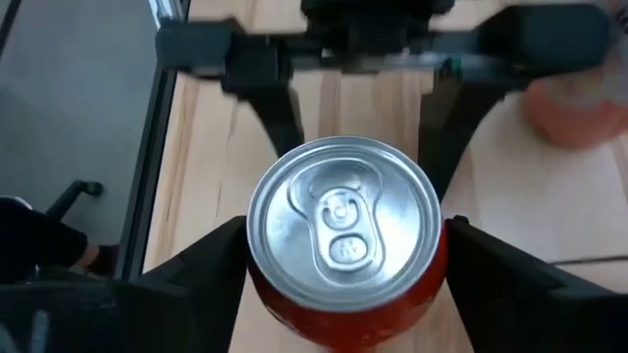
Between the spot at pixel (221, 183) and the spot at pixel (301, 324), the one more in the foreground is the spot at pixel (301, 324).
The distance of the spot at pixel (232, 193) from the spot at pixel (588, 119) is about 22.5 cm.
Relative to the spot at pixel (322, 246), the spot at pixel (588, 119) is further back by 8.9 cm.
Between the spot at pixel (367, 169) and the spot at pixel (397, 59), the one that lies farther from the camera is the spot at pixel (397, 59).
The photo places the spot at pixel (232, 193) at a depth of 23.1 cm.
